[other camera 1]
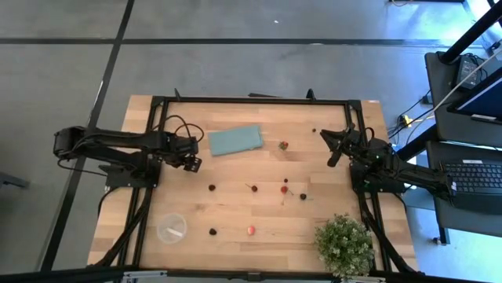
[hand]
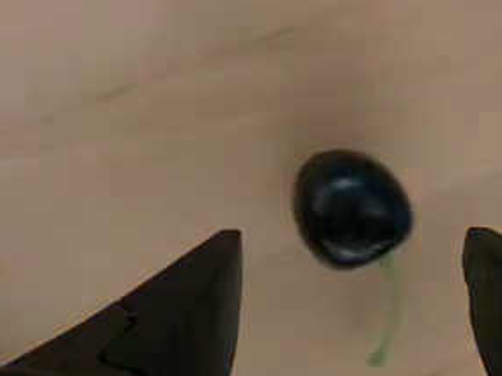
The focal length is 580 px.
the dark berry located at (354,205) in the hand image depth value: 115 mm
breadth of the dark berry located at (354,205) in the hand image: 23 mm
